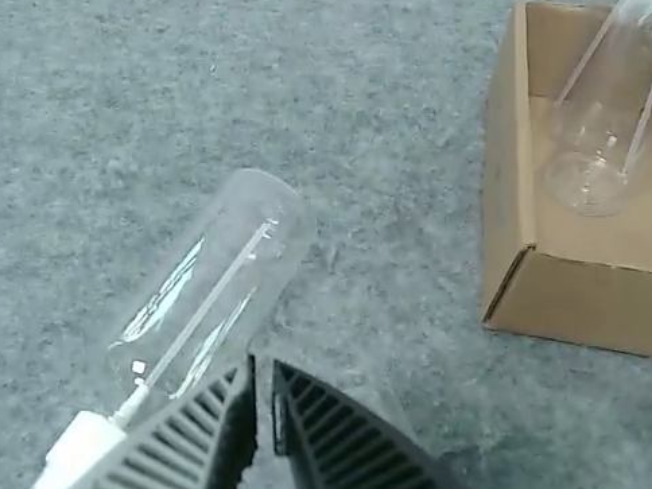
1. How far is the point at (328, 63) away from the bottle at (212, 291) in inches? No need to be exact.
6
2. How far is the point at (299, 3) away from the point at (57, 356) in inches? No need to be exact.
10
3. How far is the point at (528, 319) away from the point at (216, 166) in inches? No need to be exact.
6
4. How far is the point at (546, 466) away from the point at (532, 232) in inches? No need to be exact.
3
